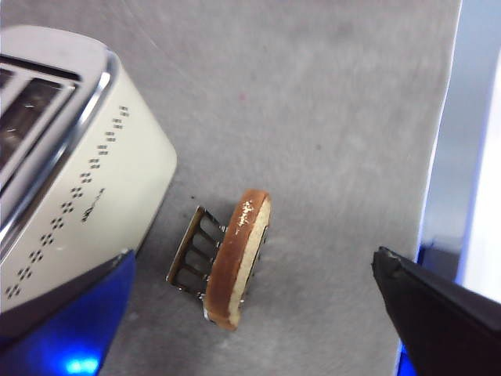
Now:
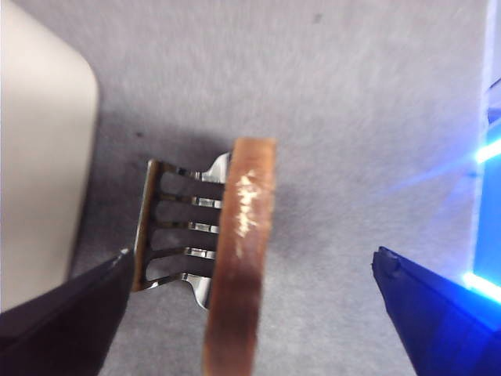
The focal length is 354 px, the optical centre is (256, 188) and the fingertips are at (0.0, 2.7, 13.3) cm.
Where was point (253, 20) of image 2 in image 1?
[279, 143]
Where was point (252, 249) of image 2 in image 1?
[243, 232]
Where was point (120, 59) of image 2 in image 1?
[193, 151]
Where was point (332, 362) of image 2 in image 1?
out of view
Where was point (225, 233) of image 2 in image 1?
[231, 223]
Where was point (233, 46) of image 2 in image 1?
[264, 155]
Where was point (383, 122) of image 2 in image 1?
[352, 215]
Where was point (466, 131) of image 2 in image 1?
[406, 231]
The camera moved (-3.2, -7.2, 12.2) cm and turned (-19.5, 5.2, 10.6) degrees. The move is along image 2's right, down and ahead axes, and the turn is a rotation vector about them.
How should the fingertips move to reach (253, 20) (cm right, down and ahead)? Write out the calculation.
In image 1: (279, 143)
Lens distortion: small
With the camera's turn undone = (279, 143) rotated by (19.5, -5.2, -10.6) degrees = (226, 9)
Disparity in x = 226 - 253 = -27 px
Pixels from centre = 226 - 256 = -30 px
Depth = (focal length * move right - pixels from centre * move ahead) / disparity = (354 * (-3.2) - (-30) * 12.2) / (-27) = (-1132.8 - (-366)) / (-27) = -766.8 / (-27) = 28.4 cm
Right of the camera = (x - centre x) * depth / focal length = (253 - 256) * 28.4 / 354 = -0.2 cm
Down from the camera = (y - centre y) * depth / focal length = (20 - 188) * 28.4 / 354 = -13.5 cm
From the fingertips = (right, down, depth) - fingertips = (-0.2, -13.5, 28.4) - (0.0, 2.7, 13.3) = (-0.2, -16.2, 15.1) cm
Between the fingers? no
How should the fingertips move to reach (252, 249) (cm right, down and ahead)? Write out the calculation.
In image 1: (243, 232)
Lens distortion: small
With the camera's turn undone = (243, 232) rotated by (19.5, -5.2, -10.6) degrees = (207, 115)
Disparity in y = 115 - 249 = -134 px
Pixels from centre = 115 - 188 = -73 px
Depth = (focal length * move down - pixels from centre * move ahead) / disparity = (354 * (-7.2) - (-73) * 12.2) / (-134) = (-2548.8 - (-890.6)) / (-134) = -1658.2 / (-134) = 12.4 cm
Right of the camera = (x - centre x) * depth / focal length = (252 - 256) * 12.4 / 354 = -0.1 cm
Down from the camera = (y - centre y) * depth / focal length = (249 - 188) * 12.4 / 354 = 2.1 cm
From the fingertips = (right, down, depth) - fingertips = (-0.1, 2.1, 12.4) - (0.0, 2.7, 13.3) = (-0.1, -0.6, -0.9) cm
Between the fingers? yes
